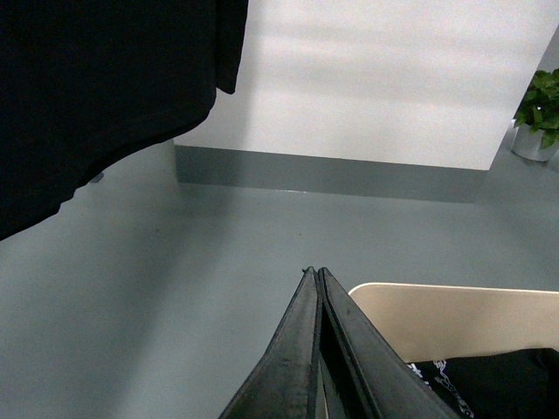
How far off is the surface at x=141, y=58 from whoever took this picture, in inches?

10.6 in

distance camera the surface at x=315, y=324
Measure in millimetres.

76 mm

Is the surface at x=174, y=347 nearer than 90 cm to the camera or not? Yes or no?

Yes

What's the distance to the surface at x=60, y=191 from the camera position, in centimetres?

22.0 cm

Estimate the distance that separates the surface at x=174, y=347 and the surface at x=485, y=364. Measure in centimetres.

51.1 cm

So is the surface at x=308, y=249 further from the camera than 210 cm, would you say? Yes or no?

No

